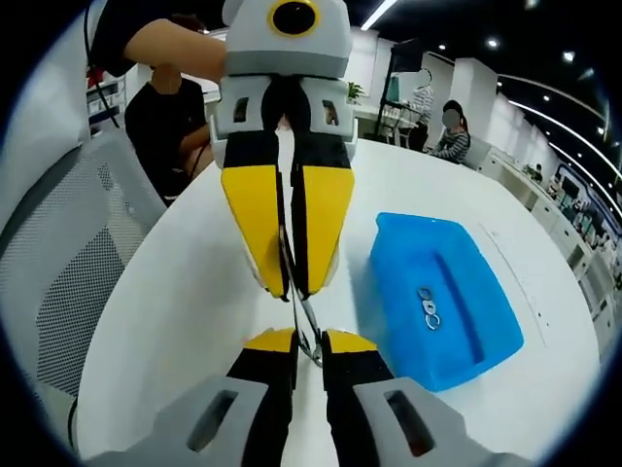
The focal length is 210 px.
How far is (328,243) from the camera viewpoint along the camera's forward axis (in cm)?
6.9

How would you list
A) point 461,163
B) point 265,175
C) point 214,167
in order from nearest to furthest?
point 265,175
point 214,167
point 461,163

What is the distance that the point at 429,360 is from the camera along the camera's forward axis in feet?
0.30

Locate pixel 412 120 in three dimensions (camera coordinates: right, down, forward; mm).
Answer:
(1092, -1283, 1799)

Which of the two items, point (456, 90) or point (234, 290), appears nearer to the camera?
point (234, 290)

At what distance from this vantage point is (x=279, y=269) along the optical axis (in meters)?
0.06

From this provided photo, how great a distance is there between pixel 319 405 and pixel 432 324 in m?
0.12

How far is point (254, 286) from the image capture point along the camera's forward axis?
17.9 centimetres

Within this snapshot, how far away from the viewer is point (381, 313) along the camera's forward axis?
170 millimetres

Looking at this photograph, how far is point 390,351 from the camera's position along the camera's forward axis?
14.2 cm

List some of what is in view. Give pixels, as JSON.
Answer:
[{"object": "tweezers", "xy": [294, 282]}]

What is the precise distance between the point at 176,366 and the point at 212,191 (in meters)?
0.26

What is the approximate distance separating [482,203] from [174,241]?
66.6 centimetres

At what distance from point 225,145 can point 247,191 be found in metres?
0.03

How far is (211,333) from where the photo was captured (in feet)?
0.45

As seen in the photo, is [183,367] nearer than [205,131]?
Yes

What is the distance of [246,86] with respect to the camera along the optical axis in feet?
0.29

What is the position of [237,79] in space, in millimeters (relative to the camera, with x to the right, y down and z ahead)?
(-45, -94, 90)
